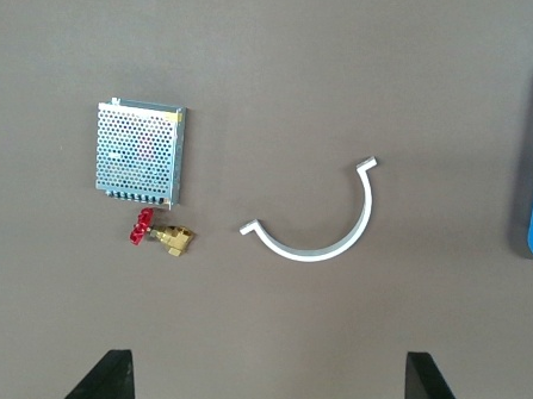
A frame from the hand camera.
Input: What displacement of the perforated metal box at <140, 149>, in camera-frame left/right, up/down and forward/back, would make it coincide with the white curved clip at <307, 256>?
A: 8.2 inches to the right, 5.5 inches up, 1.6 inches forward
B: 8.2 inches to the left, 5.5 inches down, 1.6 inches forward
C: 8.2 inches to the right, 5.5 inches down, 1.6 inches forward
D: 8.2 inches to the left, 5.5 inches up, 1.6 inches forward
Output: C: 8.2 inches to the right, 5.5 inches down, 1.6 inches forward
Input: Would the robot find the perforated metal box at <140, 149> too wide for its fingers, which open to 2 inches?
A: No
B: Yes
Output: B: Yes
